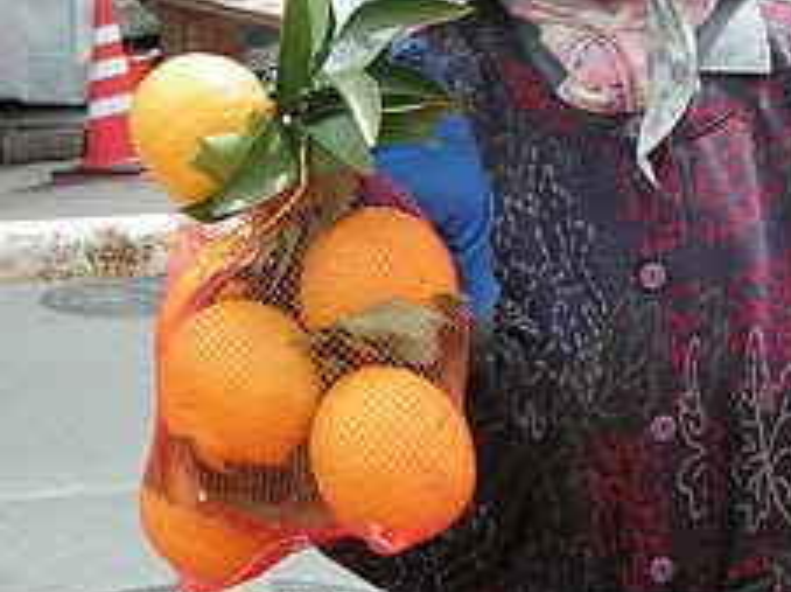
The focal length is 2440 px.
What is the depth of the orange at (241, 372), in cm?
171.6
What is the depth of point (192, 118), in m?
1.780
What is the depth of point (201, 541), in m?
1.794
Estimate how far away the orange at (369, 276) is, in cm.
173.8
